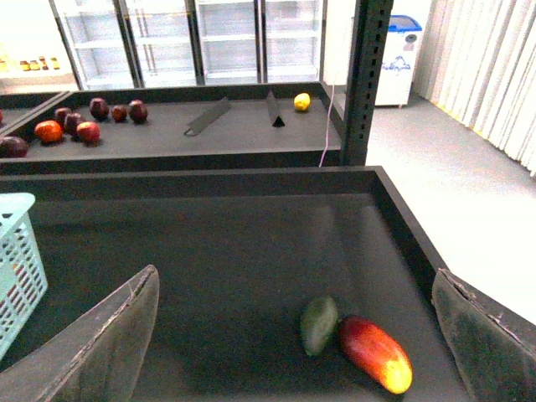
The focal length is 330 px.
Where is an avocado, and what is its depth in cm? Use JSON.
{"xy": [317, 326], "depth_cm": 50.0}
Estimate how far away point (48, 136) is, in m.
1.221
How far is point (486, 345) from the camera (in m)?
0.079
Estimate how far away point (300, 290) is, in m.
0.621
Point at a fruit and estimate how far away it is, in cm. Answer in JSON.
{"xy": [374, 353], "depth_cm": 46.0}
